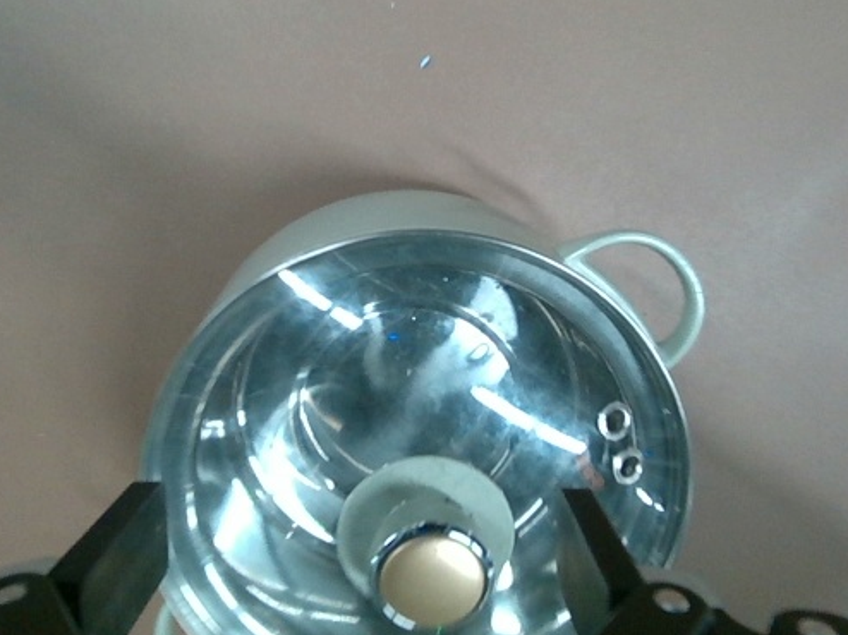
**Which way should I push the handle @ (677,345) to get it closer to the tan knob: left or right, from the camera's view?**
Left.

**If the picture were reflected across its vertical centre line, is the handle then to the left or right of the tan knob?**
Left.

